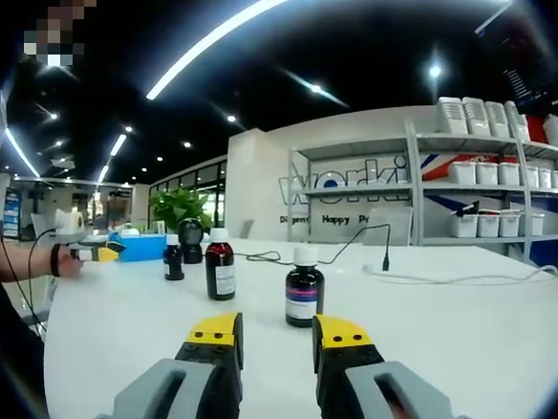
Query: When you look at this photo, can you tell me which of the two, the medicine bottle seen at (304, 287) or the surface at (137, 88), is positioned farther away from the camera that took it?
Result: the surface at (137, 88)
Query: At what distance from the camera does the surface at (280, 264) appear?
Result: about 23.8 inches
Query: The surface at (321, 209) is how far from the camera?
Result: about 110.1 inches
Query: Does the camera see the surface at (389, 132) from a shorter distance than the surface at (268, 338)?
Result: nope
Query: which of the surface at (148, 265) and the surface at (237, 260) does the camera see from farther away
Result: the surface at (237, 260)
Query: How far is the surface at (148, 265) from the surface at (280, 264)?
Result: about 15.9 inches
